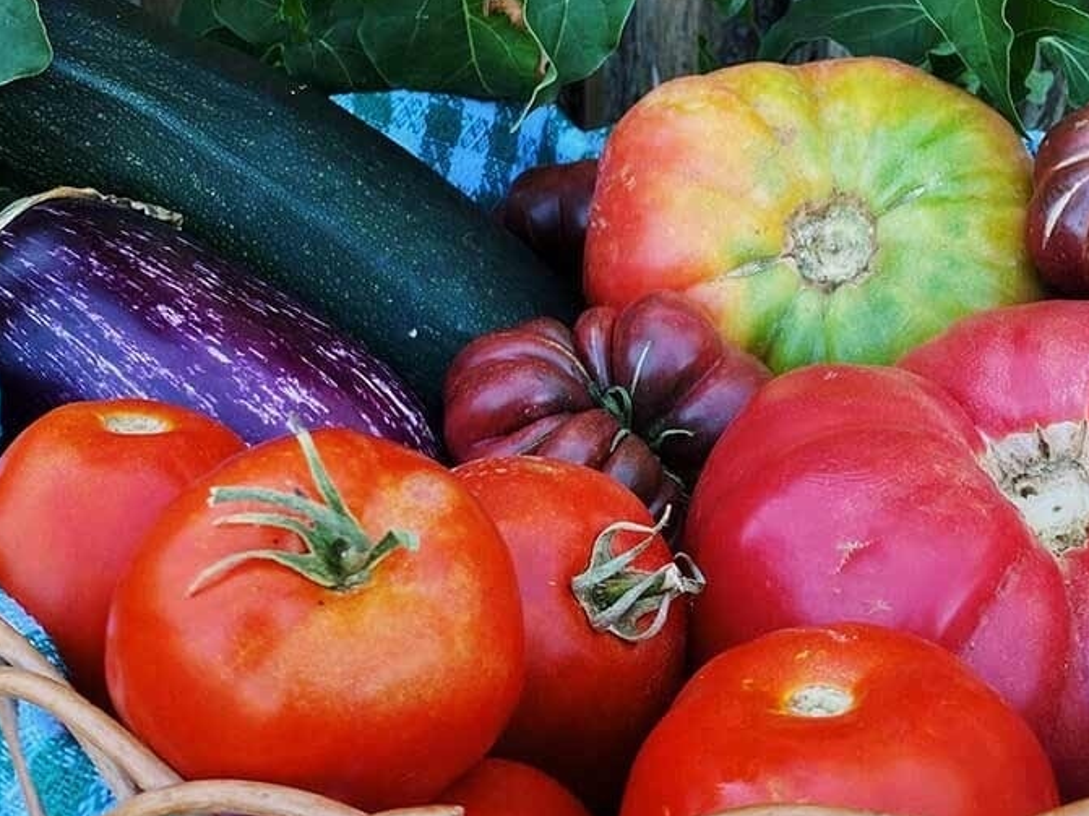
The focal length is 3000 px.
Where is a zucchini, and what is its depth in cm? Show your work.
Location: (266, 179)
Edge pixels: (49, 65), (572, 317)
Size in pixels = sqrt((572 - 49)^2 + (317 - 65)^2) = 581 px
Actual size: about 12.5 cm
Depth = focal length * actual size / size in pixels = 3000 * 12.5 / 581 = 64.5 cm
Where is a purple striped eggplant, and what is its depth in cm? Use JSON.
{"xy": [158, 325], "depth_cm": 58.3}
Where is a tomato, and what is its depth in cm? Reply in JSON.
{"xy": [1083, 524], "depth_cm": 52.7}
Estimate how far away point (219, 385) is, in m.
0.58
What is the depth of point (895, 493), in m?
0.52
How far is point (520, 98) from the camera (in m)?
0.73
